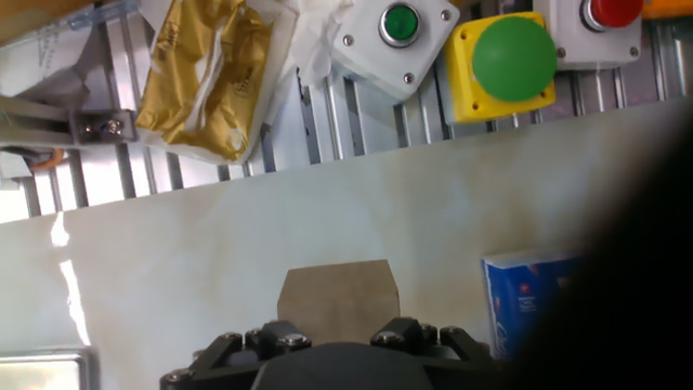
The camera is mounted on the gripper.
(1) distance camera point [527, 203]
[centimetres] Digits only.
Solution: 44.1
(2) Give me the depth of point [33, 311]. [centimetres] Digits only.
Solution: 41.9
(3) In this image, is point [573, 111] over 20 cm away from the camera? Reply YES or NO.
Solution: YES
(4) Point [527, 203] is how far from point [33, 311]? [centimetres] Digits only.
Solution: 44.1
(5) How far is point [23, 194] from where the picture was taken? [centimetres] Digits only.
Solution: 41.6
(6) In this picture, how far from the camera is point [49, 99]? [centimetres] Digits only.
Solution: 37.4
(7) Give me the range from the camera to point [260, 258]. [centimetres] Digits only.
Solution: 42.9
(8) For this image, determine the depth of point [230, 76]. [centimetres] Digits only.
Solution: 38.7
